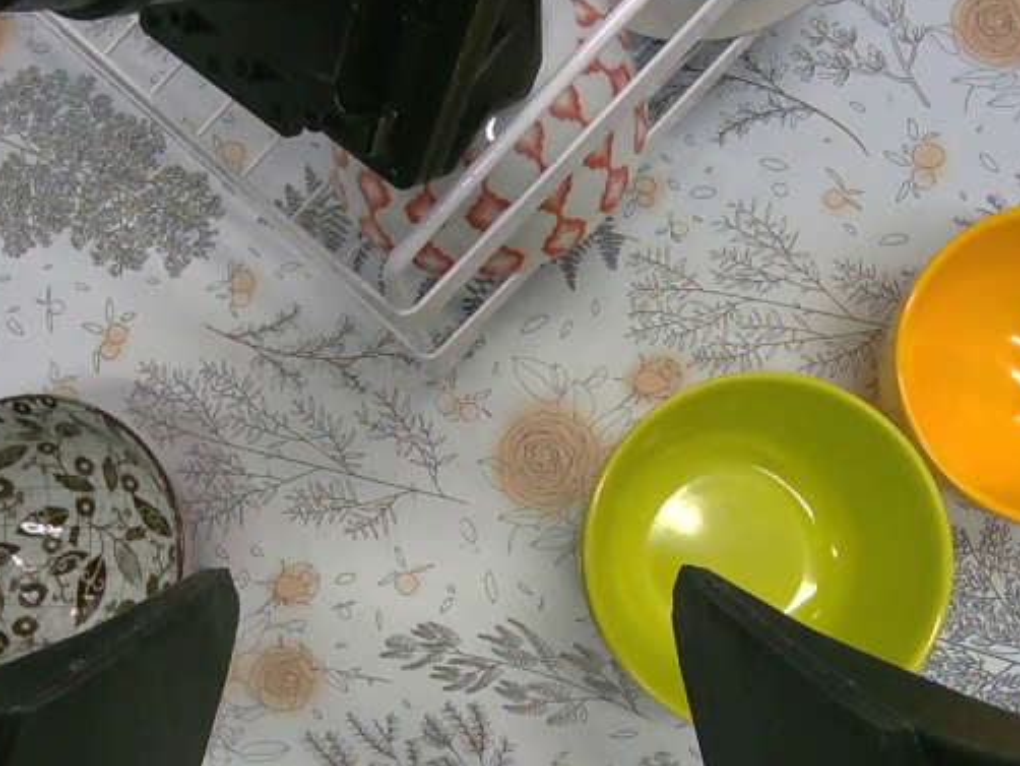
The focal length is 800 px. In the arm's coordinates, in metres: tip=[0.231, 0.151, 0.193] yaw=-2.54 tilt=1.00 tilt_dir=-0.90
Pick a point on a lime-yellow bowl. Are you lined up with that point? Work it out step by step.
Lime-yellow bowl: pixel (769, 480)
Spot straight below the gripper: (500, 585)
Gap right in the picture ~ 0.099 m
Gap up in the picture ~ 0.039 m
Picture right, in the arm's axes = (cos(yaw), sin(yaw)) = (cos(-2.54), sin(-2.54)) = (-0.824, -0.566)
Picture up, in the arm's axes = (-sin(yaw), cos(yaw)) = (0.566, -0.824)
Move = gap right * picture right + gap up * picture up = 0.099 * (-0.824, -0.566) + 0.039 * (0.566, -0.824) = (-0.060, -0.088) m
Goal = tip + move = (0.231, 0.151) + (-0.060, -0.088) = (0.171, 0.063) m
Length of the move = sqrt((-0.060)**2 + (-0.088)**2) = 0.107 m
Lined up (within 0.02 m)? 0.107 >= 0.02, so no
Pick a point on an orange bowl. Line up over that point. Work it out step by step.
Orange bowl: pixel (1002, 328)
Spot straight below the gripper: (500, 585)
Gap right in the picture ~ 0.190 m
Gap up in the picture ~ 0.096 m
Picture right, in the arm's axes = (cos(yaw), sin(yaw)) = (cos(-2.54), sin(-2.54)) = (-0.824, -0.566)
Picture up, in the arm's axes = (-sin(yaw), cos(yaw)) = (0.566, -0.824)
Move = gap right * picture right + gap up * picture up = 0.190 * (-0.824, -0.566) + 0.096 * (0.566, -0.824) = (-0.102, -0.187) m
Goal = tip + move = (0.231, 0.151) + (-0.102, -0.187) = (0.129, -0.036) m
Length of the move = sqrt((-0.102)**2 + (-0.187)**2) = 0.213 m
Lined up before the move (within 0.02 m)? 0.213 >= 0.02, so no
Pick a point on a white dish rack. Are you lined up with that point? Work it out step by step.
White dish rack: pixel (185, 98)
Spot straight below the gripper: (500, 585)
Gap right in the picture ~ -0.141 m
Gap up in the picture ~ 0.217 m
Picture right, in the arm's axes = (cos(yaw), sin(yaw)) = (cos(-2.54), sin(-2.54)) = (-0.824, -0.566)
Picture up, in the arm's axes = (-sin(yaw), cos(yaw)) = (0.566, -0.824)
Move = gap right * picture right + gap up * picture up = -0.141 * (-0.824, -0.566) + 0.217 * (0.566, -0.824) = (0.239, -0.099) m
Goal = tip + move = (0.231, 0.151) + (0.239, -0.099) = (0.470, 0.052) m
Length of the move = sqrt(0.239**2 + (-0.099)**2) = 0.259 m
Lined up (within 0.02 m)? 0.259 >= 0.02, so no
